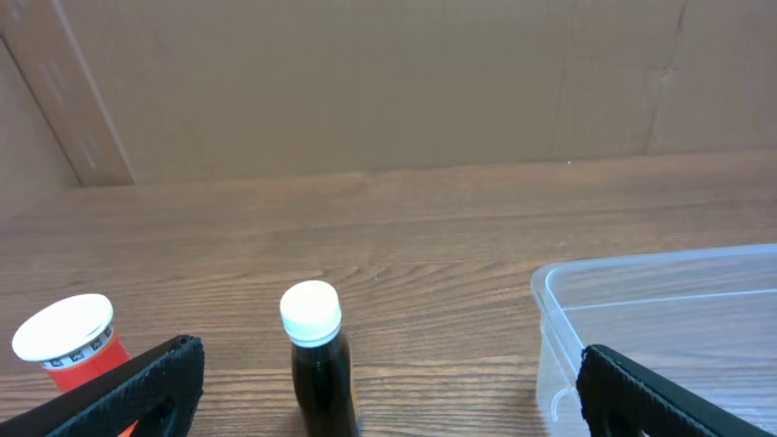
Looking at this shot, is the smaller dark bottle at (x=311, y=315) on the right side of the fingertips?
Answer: no
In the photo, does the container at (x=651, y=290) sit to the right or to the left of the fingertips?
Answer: right
